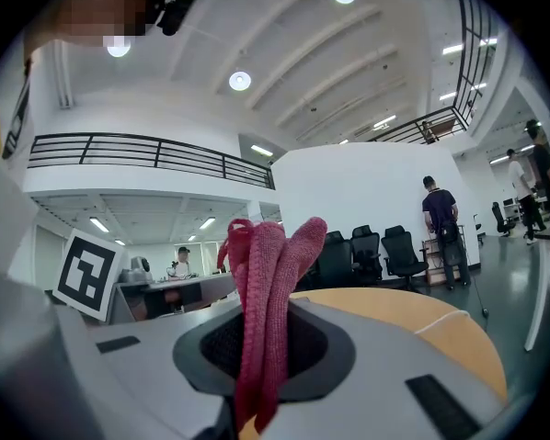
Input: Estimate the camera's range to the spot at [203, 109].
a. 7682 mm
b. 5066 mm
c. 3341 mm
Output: c.
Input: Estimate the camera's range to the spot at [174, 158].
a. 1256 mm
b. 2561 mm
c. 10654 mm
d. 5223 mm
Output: b.
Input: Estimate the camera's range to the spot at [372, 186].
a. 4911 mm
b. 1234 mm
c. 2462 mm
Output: c.
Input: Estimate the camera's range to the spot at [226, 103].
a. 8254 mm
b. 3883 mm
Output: b.
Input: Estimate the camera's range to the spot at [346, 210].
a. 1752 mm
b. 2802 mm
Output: b.
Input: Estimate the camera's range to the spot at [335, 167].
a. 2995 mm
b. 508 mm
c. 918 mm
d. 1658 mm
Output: a.
